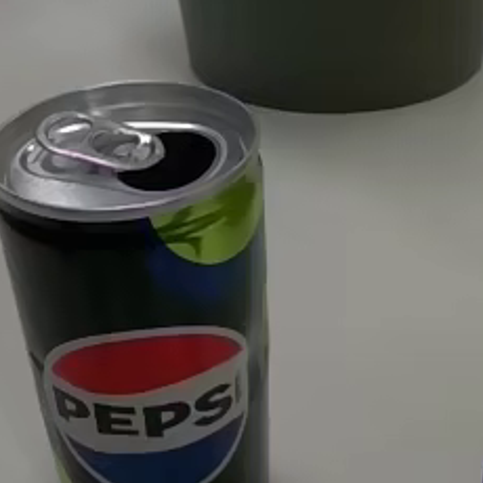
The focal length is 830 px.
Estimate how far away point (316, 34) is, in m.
0.365
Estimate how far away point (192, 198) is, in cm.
14.3
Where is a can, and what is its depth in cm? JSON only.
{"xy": [135, 253], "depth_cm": 14.3}
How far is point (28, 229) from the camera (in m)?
0.147
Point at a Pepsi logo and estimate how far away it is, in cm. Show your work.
Location: (141, 410)
Edge pixels: (49, 413), (244, 413)
Apparent size = 244 - 49 = 195 px
True size: about 4.1 cm
Distance = focal length * true size / apparent size = 830 * 4.1 / 195 = 17.5 cm
